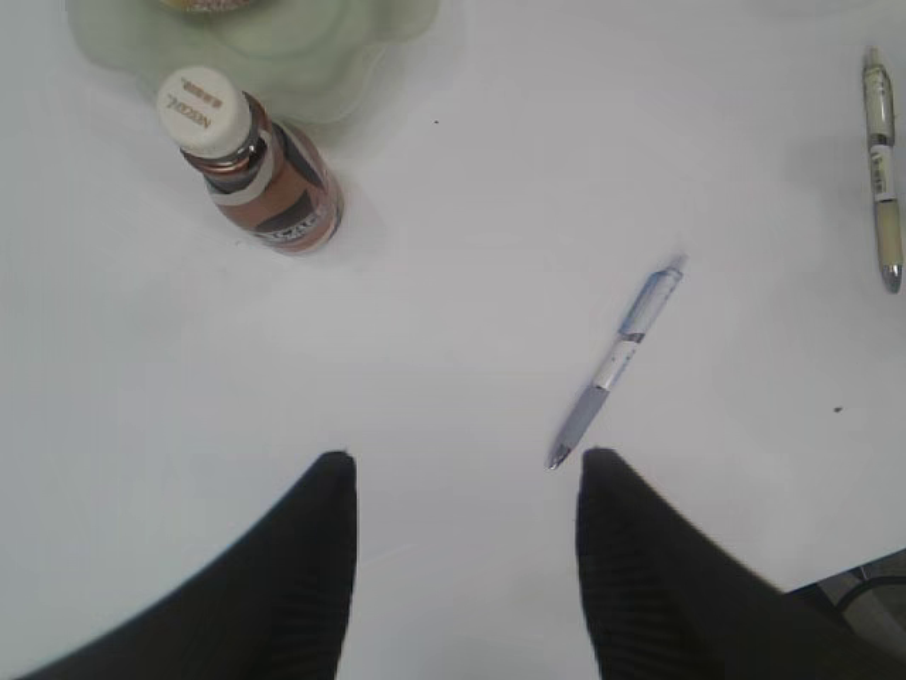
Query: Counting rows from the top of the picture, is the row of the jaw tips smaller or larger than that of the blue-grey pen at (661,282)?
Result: larger
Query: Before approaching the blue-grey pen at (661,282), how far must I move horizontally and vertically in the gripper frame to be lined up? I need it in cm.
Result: 12 to the right / 6 down
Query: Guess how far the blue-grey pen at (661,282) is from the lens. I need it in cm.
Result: 41
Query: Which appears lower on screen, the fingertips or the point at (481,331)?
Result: the fingertips
